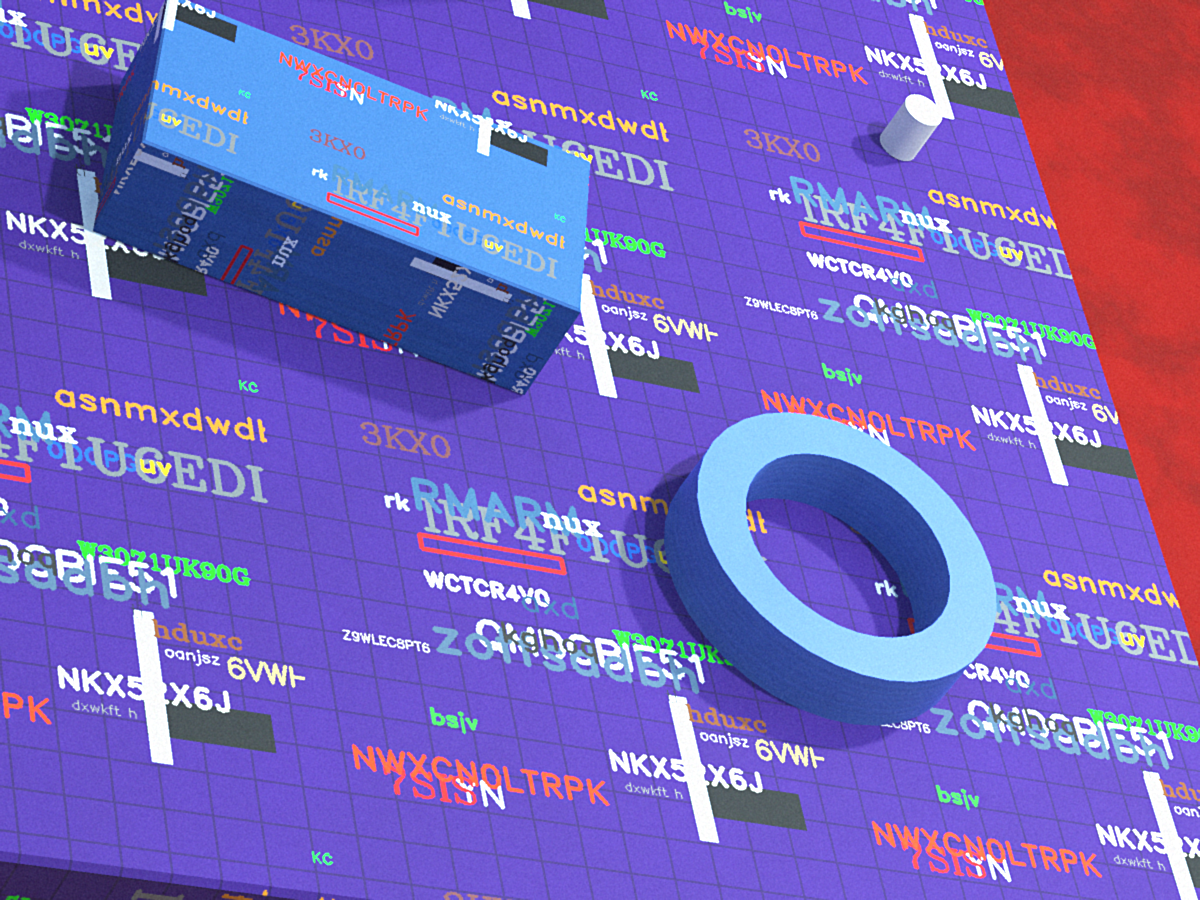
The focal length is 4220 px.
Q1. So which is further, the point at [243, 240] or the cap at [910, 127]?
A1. The cap at [910, 127].

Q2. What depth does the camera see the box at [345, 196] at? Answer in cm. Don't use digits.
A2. One hundred thirty-four centimetres.

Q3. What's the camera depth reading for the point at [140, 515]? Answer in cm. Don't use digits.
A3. One hundred twenty-eight centimetres.

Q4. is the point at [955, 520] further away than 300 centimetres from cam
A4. No.

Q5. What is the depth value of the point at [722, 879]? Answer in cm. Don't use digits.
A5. One hundred twenty-nine centimetres.

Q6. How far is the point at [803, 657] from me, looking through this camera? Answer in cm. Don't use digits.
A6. One hundred thirty-four centimetres.

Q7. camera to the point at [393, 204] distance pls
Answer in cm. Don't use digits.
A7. One hundred thirty-five centimetres.

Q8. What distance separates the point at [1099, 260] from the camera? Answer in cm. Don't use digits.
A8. Two hundred seventy-eight centimetres.

